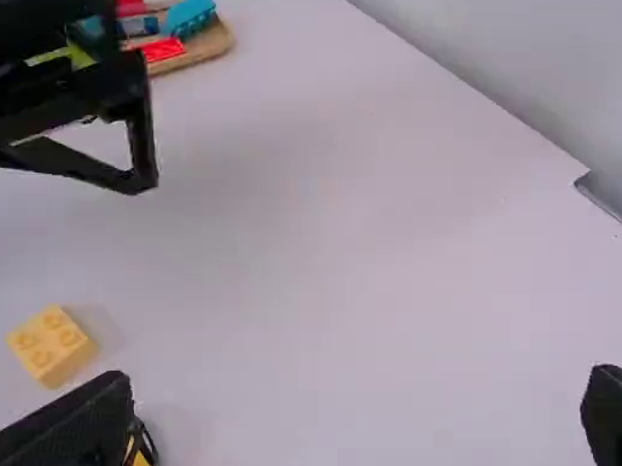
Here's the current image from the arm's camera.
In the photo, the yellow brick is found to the left of the gripper.
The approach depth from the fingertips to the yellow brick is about 13.7 centimeters.
